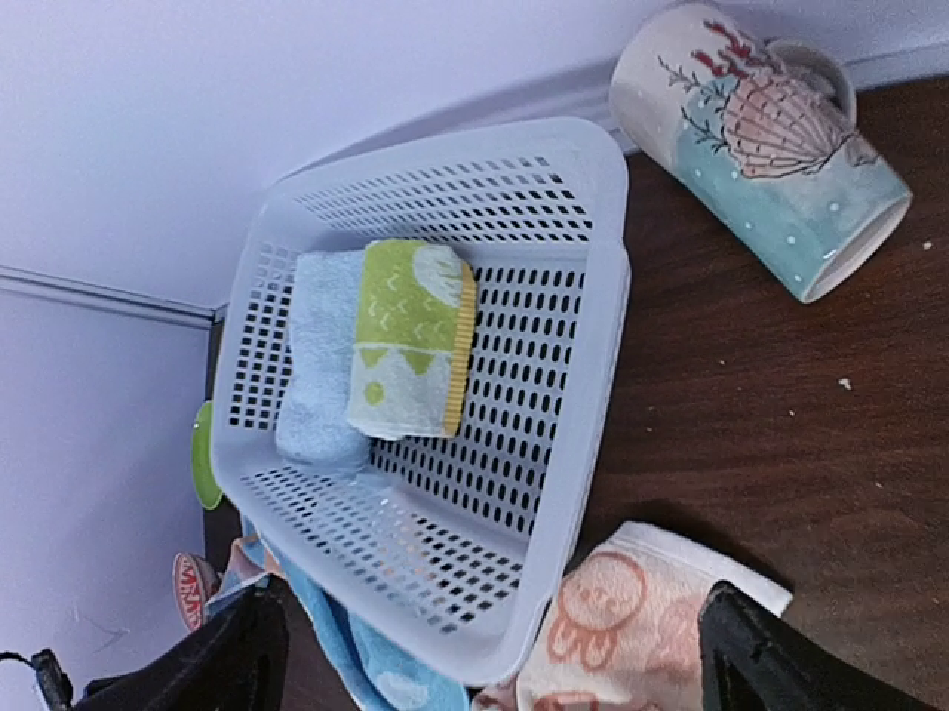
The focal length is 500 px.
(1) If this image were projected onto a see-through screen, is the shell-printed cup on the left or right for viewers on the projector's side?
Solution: Right.
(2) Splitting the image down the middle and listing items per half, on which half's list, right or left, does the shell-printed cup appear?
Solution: Right.
